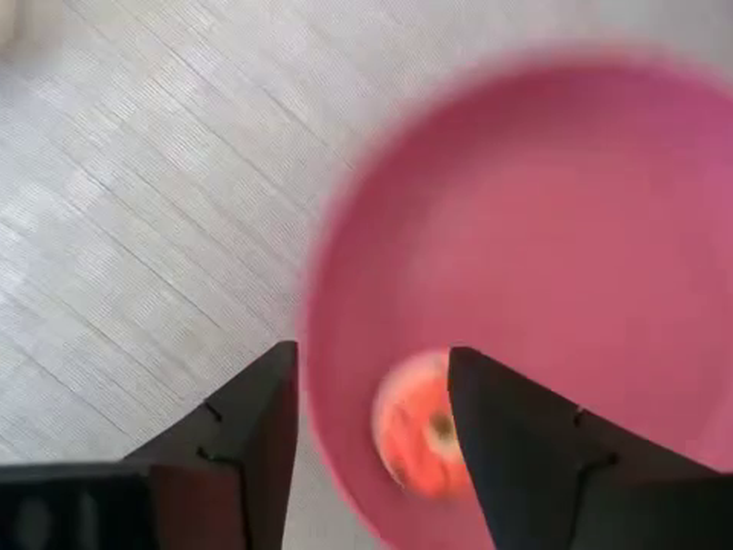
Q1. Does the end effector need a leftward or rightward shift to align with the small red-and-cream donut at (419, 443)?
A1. Right, I think.

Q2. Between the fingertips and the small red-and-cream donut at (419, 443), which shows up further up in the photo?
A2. In the photo, the fingertips appear further up.

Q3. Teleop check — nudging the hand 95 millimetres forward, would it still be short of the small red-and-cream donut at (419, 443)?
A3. no

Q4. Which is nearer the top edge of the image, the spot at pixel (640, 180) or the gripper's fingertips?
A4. The spot at pixel (640, 180) is nearer the top of the image than the gripper's fingertips.

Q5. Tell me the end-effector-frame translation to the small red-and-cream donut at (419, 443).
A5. Go 19 millimetres right, 59 millimetres down and 48 millimetres forward.

